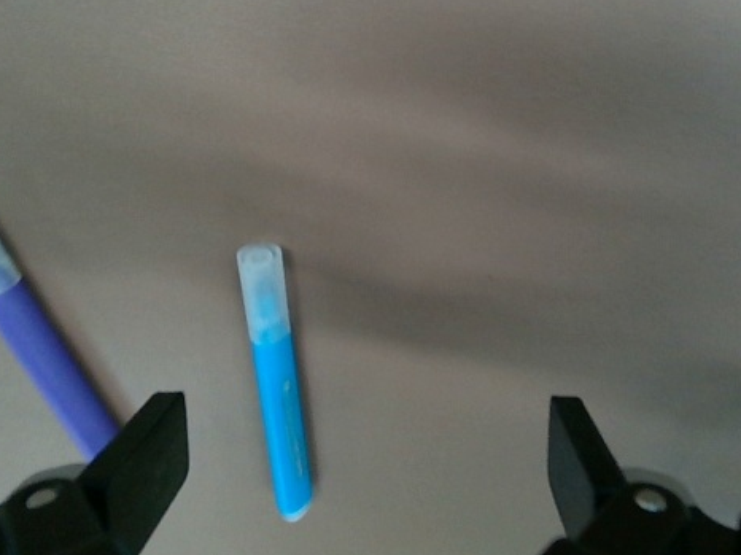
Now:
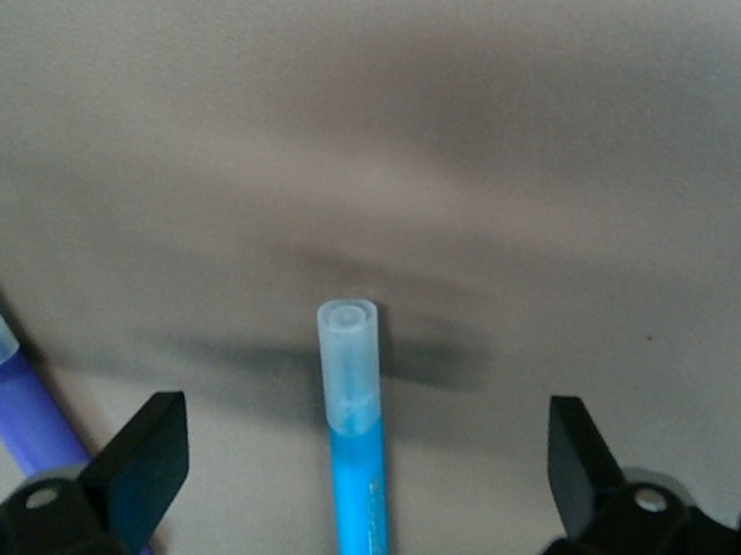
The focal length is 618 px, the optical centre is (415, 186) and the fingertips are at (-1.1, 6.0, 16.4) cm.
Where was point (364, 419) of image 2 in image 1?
[277, 332]
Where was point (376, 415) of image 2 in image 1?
[286, 329]
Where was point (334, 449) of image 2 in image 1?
[255, 353]
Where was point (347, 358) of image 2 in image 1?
[260, 287]
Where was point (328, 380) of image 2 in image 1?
[247, 303]
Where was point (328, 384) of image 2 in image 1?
[247, 305]
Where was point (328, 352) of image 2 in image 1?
[245, 282]
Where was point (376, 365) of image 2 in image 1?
[284, 291]
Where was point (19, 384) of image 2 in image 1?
[22, 306]
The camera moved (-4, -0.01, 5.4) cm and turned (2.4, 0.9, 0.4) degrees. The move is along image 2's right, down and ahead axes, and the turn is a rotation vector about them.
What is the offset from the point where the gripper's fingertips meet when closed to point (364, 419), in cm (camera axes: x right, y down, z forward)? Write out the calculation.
Same point in image 1: (277, 332)
Lens distortion: small
Without the rotation = (277, 332) rotated by (-2.4, -0.9, -0.4) degrees = (266, 361)
Parallax in x = 266 - 364 = -98 px
Pixels from centre = 266 - 415 = -149 px
Depth = (focal length * move right - pixels from centre * move ahead) / parallax = (618 * (-4) - (-149) * 5.4) / (-98) = (-2472 - (-804.6)) / (-98) = -1667.4 / (-98) = 17.0 cm
Right of the camera = (x - centre x) * depth / focal length = (364 - 415) * 17.0 / 618 = -1.4 cm
Down from the camera = (y - centre y) * depth / focal length = (419 - 186) * 17.0 / 618 = 6.4 cm
From the fingertips = (right, down, depth) - fingertips = (-1.4, 6.4, 17.0) - (-1.1, 6.0, 16.4) = (-0.3, 0.4, 0.6) cm
Is that point where the fingertips would close? yes
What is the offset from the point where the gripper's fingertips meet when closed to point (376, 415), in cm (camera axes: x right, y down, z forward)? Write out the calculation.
Same point in image 1: (286, 329)
Lens distortion: small
Without the rotation = (286, 329) rotated by (-2.4, -0.9, -0.4) degrees = (275, 358)
Parallax in x = 275 - 376 = -101 px
Pixels from centre = 275 - 415 = -140 px
Depth = (focal length * move right - pixels from centre * move ahead) / parallax = (618 * (-4) - (-140) * 5.4) / (-101) = (-2472 - (-756)) / (-101) = -1716 / (-101) = 17.0 cm
Right of the camera = (x - centre x) * depth / focal length = (376 - 415) * 17.0 / 618 = -1.1 cm
Down from the camera = (y - centre y) * depth / focal length = (415 - 186) * 17.0 / 618 = 6.3 cm
From the fingertips = (right, down, depth) - fingertips = (-1.1, 6.3, 17.0) - (-1.1, 6.0, 16.4) = (0.0, 0.3, 0.6) cm
Is that point where the fingertips would close? yes
